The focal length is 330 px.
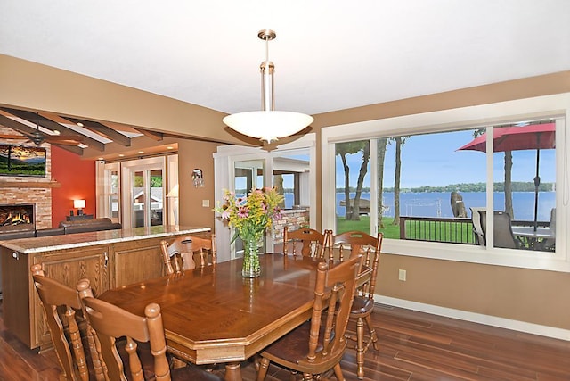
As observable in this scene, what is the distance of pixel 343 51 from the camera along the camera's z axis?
247 centimetres

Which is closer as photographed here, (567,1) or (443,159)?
(567,1)

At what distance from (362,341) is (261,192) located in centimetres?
134

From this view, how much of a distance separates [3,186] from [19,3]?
7.49 m

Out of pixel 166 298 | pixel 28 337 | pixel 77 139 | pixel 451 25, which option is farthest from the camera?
pixel 77 139

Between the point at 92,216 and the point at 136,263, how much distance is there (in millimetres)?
5659

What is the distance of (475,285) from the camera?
3.29m

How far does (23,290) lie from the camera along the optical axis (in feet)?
9.03

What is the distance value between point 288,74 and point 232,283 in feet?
6.18

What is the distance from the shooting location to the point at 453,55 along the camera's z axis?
255 cm

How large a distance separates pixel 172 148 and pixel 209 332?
5.91 meters

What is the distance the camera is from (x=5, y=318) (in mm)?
3094

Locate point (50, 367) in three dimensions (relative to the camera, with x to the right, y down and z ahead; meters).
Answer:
(-1.82, 1.37, 2.53)

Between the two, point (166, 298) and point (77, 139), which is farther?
point (77, 139)

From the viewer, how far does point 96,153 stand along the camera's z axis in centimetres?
795

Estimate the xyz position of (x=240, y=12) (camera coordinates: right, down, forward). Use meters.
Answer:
(-0.26, -1.04, 1.91)

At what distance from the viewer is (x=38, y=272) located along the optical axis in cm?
145

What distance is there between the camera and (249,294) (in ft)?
5.94

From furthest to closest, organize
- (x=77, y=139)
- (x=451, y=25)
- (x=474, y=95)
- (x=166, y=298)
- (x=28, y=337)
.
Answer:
(x=77, y=139)
(x=474, y=95)
(x=28, y=337)
(x=451, y=25)
(x=166, y=298)

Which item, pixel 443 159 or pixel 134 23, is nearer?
pixel 134 23

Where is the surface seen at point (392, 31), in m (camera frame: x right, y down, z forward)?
(0.71, -1.05, 2.16)

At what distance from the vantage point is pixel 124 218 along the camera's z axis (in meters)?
8.09

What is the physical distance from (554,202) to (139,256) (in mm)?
4040
